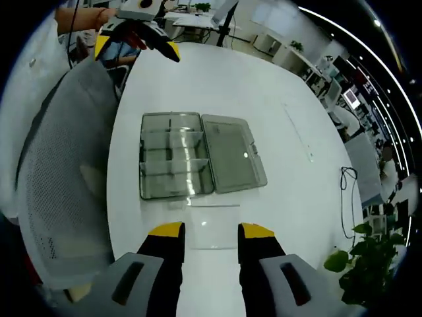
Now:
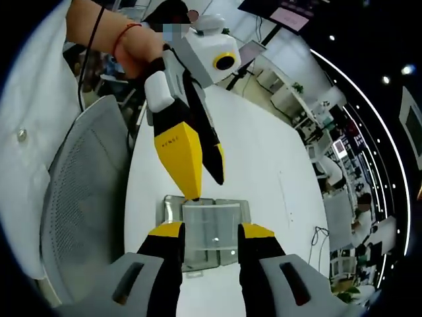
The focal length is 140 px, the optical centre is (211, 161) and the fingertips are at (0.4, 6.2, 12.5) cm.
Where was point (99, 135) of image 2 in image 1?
[86, 85]
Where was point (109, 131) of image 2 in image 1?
[96, 83]
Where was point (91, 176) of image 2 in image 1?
[78, 124]
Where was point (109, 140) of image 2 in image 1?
[96, 89]
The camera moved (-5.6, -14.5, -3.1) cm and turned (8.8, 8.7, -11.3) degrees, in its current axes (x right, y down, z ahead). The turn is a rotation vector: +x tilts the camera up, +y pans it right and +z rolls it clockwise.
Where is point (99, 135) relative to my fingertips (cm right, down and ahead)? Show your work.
In image 1: (86, 85)
Lens distortion: too large to triangulate
Depth ≈ 19.3 cm
Right of the camera ≈ -20.5 cm
Down from the camera ≈ -4.7 cm
Offset = (right, down, depth) - fingertips = (-20.5, -4.7, 19.3) - (0.4, 6.2, 12.5) = (-20.9, -10.9, 6.8) cm
Is that point where the fingertips would close? no
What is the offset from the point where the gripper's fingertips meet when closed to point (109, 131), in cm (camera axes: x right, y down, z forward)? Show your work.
In image 1: (96, 83)
Lens distortion: too large to triangulate
Depth ≈ 21.9 cm
Right of the camera ≈ -20.2 cm
Down from the camera ≈ -5.9 cm
Offset = (right, down, depth) - fingertips = (-20.2, -5.9, 21.9) - (0.4, 6.2, 12.5) = (-20.6, -12.1, 9.4) cm
Is that point where the fingertips would close? no
